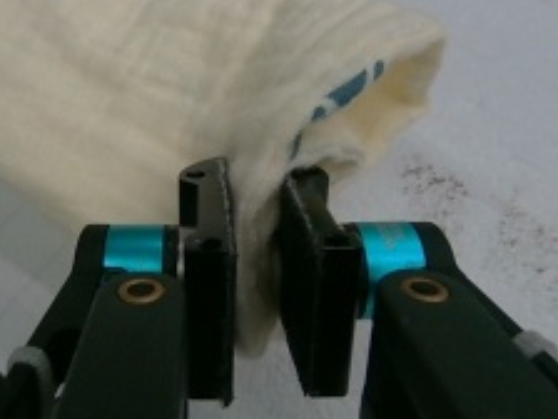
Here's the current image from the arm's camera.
As far as I can tell, the cloth at column 41, row 48 is 12.3 centimetres from the camera.
The spot at column 3, row 332 lies at roughly 13.0 centimetres from the camera.
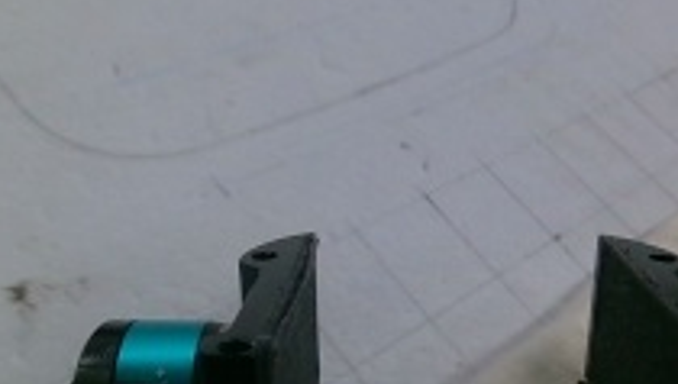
As far as I can tell, the spot at column 453, row 127 is 16.9 centimetres from the camera.
The spot at column 521, row 243 lies at roughly 14.9 centimetres from the camera.
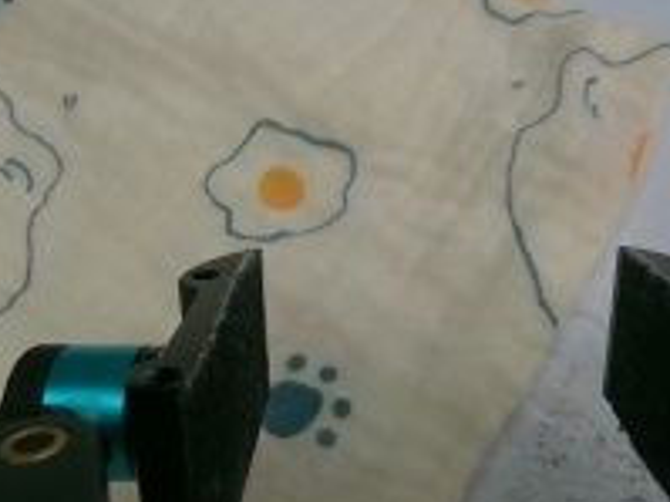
As far as I can tell, the spot at column 466, row 139 is 15.6 centimetres from the camera.
The spot at column 533, row 85 lies at roughly 16.4 centimetres from the camera.
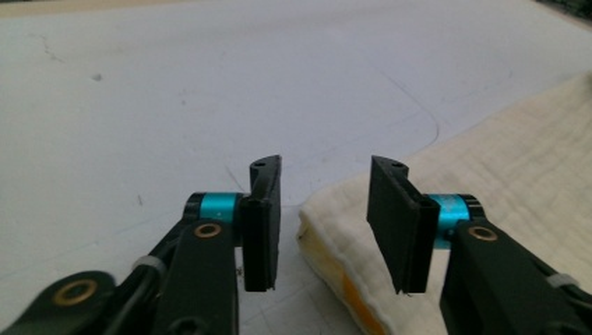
As far as I can tell, the spot at column 427, row 130 is 19.6 centimetres from the camera.
The spot at column 333, row 63 lies at roughly 23.3 centimetres from the camera.
